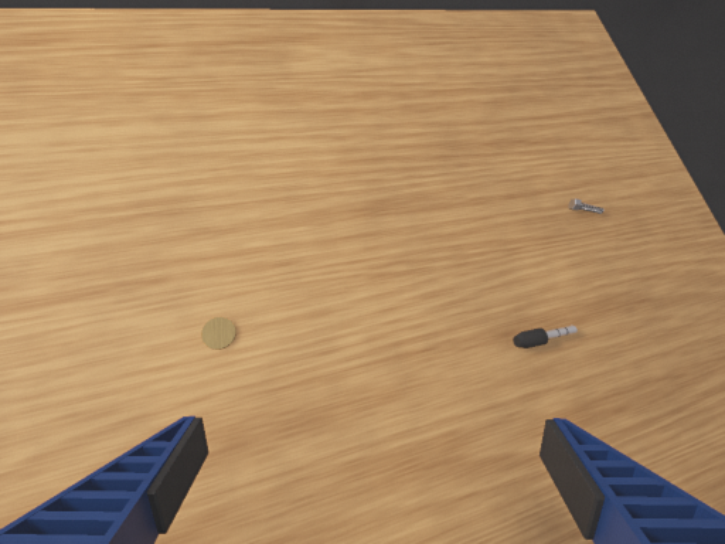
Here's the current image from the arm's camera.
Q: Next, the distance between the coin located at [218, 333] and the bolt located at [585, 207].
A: approx. 32.0 centimetres
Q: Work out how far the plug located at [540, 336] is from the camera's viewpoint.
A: approx. 26.7 centimetres
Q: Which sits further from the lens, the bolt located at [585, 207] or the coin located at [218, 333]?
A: the bolt
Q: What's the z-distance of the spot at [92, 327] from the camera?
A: approx. 22.5 centimetres
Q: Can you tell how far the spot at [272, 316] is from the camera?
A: approx. 24.7 centimetres
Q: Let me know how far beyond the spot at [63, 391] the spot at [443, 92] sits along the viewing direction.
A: approx. 13.5 centimetres
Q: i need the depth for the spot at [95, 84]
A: approx. 27.9 centimetres
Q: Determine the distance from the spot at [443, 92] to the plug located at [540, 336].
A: approx. 23.7 centimetres
